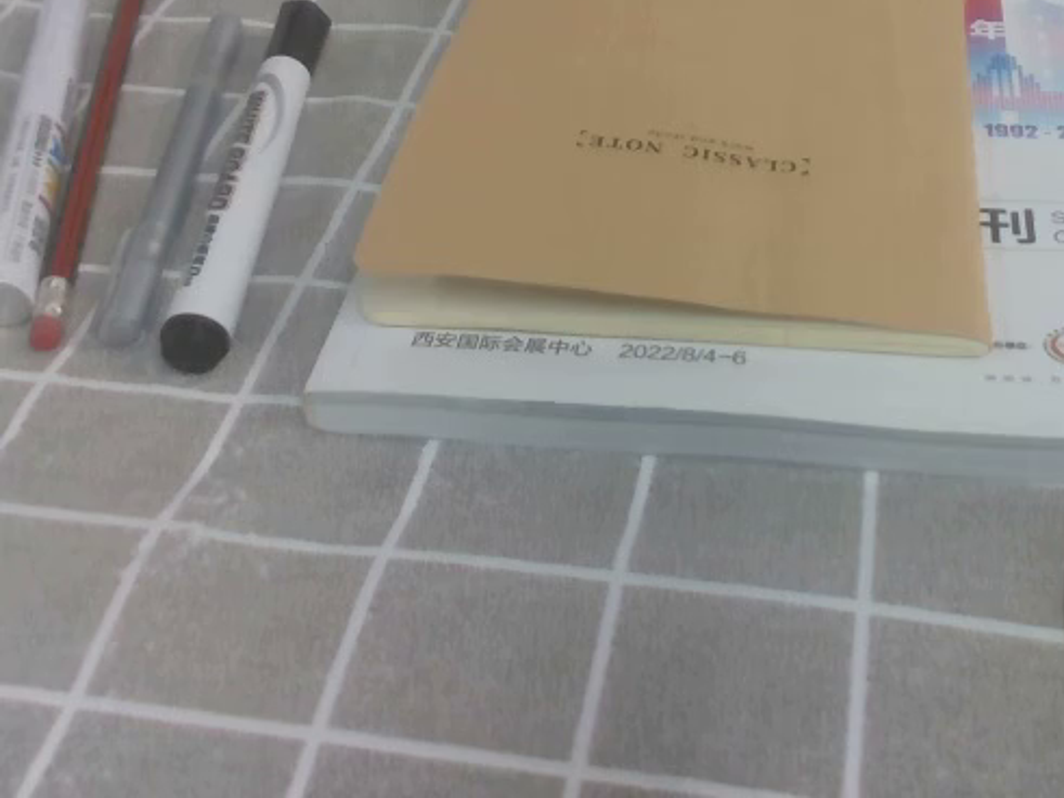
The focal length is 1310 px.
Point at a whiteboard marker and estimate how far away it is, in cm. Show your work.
Pixel: (204, 311)
Opposite edges: (219, 176), (274, 196)
Apparent size = sqrt((274 - 219)^2 + (196 - 176)^2) = 59 px
Actual size ≈ 1.4 cm
Distance = focal length * actual size / apparent size = 1310 * 1.4 / 59 = 31.1 cm
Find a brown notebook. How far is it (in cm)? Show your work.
Pixel: (696, 116)
Opposite edges: (430, 89), (969, 118)
Apparent size = sqrt((969 - 430)^2 + (118 - 89)^2) = 540 px
Actual size ≈ 14.3 cm
Distance = focal length * actual size / apparent size = 1310 * 14.3 / 540 = 34.7 cm
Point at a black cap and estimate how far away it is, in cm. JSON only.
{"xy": [300, 29], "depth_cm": 39.8}
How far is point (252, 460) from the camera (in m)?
0.287
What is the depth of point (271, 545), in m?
0.270
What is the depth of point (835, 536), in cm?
27.1
